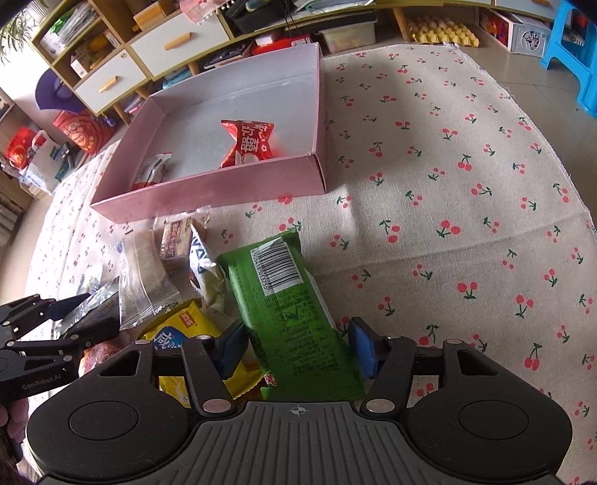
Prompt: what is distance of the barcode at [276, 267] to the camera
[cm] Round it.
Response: About 15 cm.

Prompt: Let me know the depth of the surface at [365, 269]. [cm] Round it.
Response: Looks like 18 cm.

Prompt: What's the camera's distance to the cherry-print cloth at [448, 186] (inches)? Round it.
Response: Estimated at 7 in.

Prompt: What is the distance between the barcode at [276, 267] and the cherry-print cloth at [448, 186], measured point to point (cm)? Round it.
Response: Somewhere around 14 cm.

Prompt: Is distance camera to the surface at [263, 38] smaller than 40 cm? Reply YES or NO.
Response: NO

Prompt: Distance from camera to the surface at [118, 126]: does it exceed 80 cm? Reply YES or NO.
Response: YES

